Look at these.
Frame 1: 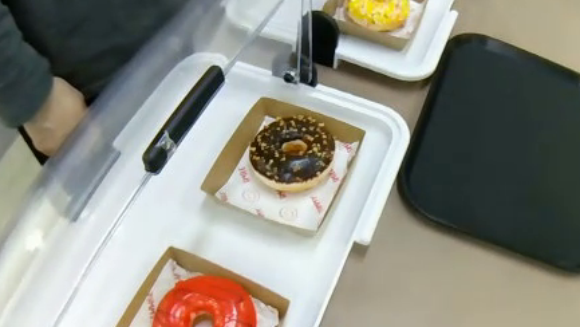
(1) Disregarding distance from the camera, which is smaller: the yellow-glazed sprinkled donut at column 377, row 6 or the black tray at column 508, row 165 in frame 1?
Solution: yellow-glazed sprinkled donut
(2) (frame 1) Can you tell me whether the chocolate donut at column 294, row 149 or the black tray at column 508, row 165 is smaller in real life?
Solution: chocolate donut
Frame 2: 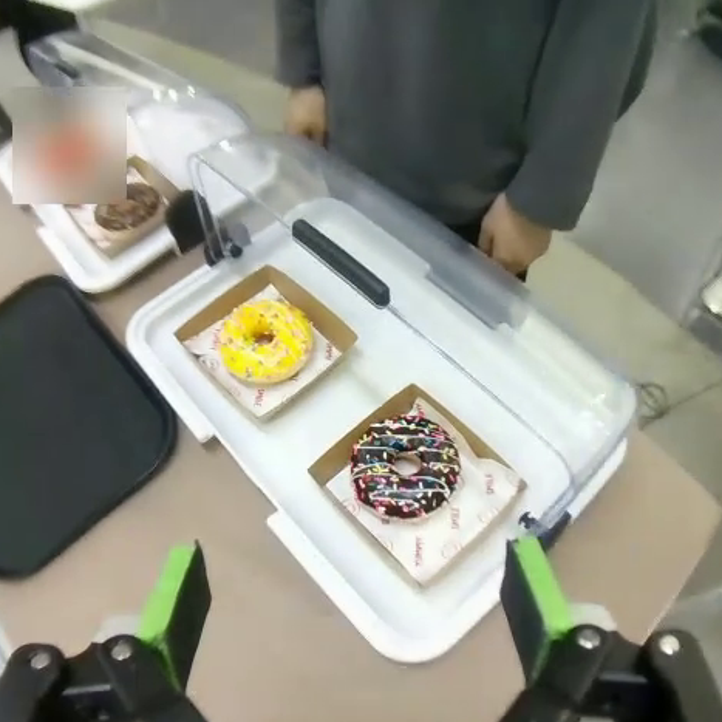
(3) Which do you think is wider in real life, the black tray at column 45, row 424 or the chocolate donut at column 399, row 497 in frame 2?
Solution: black tray
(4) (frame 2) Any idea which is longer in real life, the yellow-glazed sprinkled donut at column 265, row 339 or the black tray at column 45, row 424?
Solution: black tray
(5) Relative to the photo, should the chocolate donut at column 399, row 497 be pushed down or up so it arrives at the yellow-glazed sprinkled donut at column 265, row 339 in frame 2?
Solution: up
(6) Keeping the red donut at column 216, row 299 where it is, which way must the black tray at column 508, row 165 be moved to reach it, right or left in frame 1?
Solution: left
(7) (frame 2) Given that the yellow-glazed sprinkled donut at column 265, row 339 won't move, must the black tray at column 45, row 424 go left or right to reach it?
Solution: right
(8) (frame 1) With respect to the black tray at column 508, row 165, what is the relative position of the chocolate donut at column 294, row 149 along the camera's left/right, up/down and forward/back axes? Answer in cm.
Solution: 25.5 left; 1.0 up; 5.8 back
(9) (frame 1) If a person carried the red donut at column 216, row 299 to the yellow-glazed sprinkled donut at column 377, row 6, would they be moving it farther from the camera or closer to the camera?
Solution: farther
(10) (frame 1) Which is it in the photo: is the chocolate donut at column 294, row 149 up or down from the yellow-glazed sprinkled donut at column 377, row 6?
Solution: down
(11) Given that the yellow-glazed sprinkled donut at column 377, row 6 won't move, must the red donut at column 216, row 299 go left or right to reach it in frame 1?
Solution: right
